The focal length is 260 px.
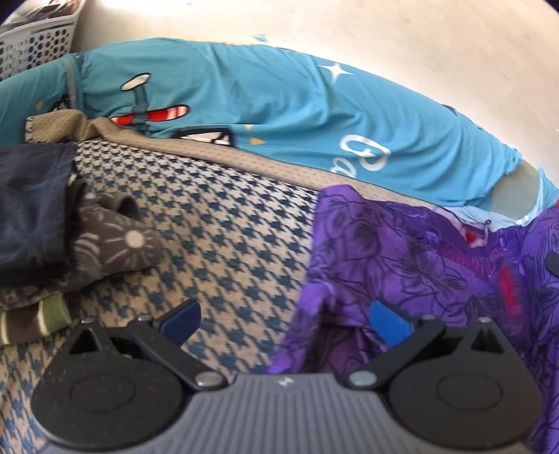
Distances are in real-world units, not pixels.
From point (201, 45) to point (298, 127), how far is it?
217 mm

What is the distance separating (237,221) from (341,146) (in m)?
0.191

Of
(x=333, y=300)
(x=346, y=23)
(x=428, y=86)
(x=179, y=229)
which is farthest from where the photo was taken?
(x=428, y=86)

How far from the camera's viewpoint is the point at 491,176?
319 mm

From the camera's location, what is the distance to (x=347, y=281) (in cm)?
22.1

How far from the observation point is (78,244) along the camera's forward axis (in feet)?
0.515

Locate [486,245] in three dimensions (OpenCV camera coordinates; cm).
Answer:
(31.1, 0.7, 31.6)

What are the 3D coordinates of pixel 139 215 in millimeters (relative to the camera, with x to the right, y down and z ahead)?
(-149, -25, 236)

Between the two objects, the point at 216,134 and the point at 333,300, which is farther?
the point at 216,134

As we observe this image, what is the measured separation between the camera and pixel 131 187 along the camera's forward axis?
278 mm

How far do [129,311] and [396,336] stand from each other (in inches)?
7.38

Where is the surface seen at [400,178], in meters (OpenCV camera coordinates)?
(0.172, -0.093, 0.358)

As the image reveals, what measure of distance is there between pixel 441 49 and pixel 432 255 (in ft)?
1.192

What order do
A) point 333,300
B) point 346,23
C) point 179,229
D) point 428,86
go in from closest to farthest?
point 333,300, point 179,229, point 346,23, point 428,86

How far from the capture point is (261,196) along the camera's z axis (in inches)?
12.44

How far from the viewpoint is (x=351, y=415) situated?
0.046 m

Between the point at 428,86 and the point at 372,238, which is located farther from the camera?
the point at 428,86

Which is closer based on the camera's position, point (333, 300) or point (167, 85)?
point (333, 300)

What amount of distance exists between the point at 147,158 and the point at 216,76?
15.8cm

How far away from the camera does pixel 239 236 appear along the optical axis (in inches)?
10.39

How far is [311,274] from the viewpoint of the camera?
0.225m

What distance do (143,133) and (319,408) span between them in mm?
454

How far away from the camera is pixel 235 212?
285 millimetres
